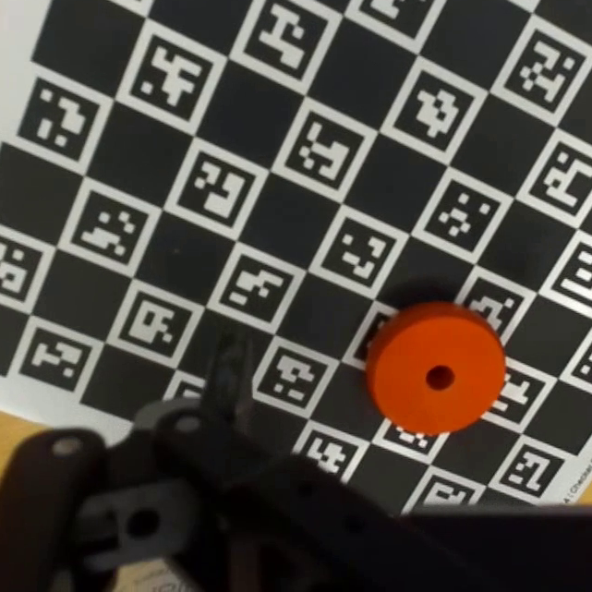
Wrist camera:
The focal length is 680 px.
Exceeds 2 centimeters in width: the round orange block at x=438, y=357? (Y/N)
Y
